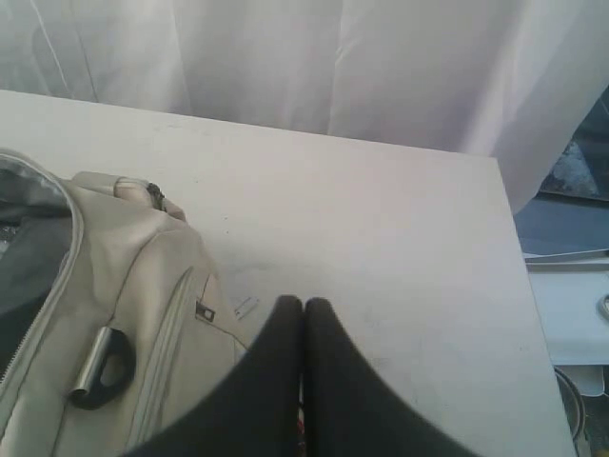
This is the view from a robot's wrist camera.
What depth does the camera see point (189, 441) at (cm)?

The depth is 6 cm.

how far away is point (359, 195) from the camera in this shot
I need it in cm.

It's about 66 cm away.

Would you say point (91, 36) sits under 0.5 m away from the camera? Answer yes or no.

No

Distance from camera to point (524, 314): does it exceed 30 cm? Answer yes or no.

Yes

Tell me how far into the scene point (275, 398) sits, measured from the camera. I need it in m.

Looks like 0.07 m.

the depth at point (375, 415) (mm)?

About 69 mm.

